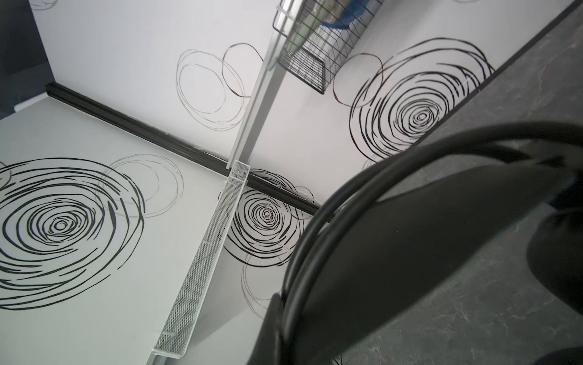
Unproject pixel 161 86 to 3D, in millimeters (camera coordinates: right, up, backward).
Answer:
(-351, 255, -559)

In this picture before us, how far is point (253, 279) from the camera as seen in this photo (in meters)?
0.560

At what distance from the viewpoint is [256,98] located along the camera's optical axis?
0.509 meters

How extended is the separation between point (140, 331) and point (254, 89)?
53.7 centimetres

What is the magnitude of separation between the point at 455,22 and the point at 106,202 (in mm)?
856

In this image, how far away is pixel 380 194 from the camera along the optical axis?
0.074 metres

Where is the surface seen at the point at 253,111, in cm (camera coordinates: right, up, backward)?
(-9.6, 18.3, -53.8)

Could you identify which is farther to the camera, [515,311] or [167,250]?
[167,250]

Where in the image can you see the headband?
(410, 221)

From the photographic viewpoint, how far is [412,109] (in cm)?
51.8

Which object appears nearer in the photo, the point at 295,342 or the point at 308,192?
the point at 295,342

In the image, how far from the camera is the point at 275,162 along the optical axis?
2.330 feet

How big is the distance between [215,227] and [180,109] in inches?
13.54

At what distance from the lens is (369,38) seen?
43.7 centimetres

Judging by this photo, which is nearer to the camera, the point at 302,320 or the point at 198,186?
the point at 302,320

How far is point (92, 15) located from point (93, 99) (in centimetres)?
23.8

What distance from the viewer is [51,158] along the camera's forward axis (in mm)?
502

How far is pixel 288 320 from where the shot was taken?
0.070 m
